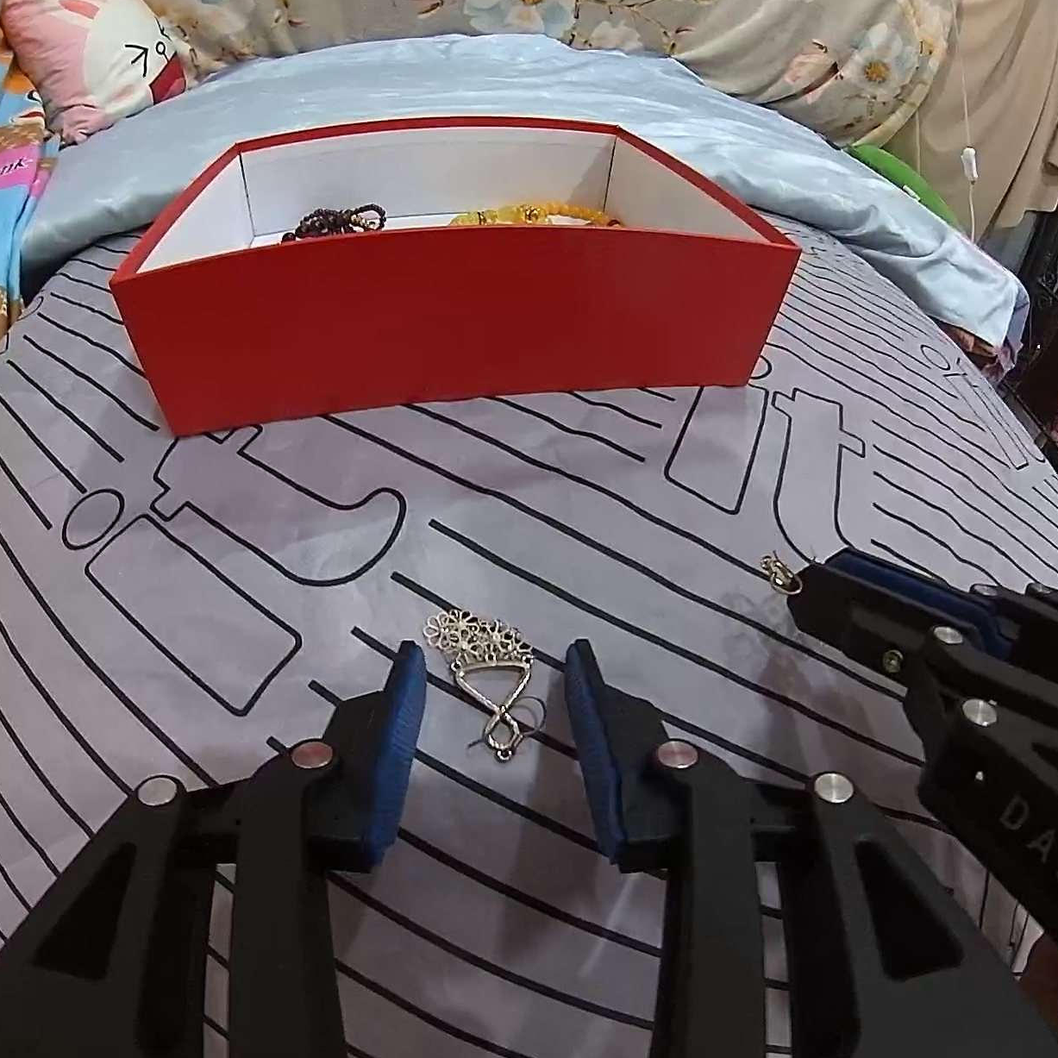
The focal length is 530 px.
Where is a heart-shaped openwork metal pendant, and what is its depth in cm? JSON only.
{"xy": [474, 642], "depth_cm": 13.1}
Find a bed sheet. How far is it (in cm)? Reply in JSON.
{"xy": [105, 604], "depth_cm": 12.6}
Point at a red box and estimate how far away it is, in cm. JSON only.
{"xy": [244, 328], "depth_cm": 13.9}
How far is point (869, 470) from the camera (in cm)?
17.8
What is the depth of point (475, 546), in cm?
14.7
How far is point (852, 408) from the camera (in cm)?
20.1
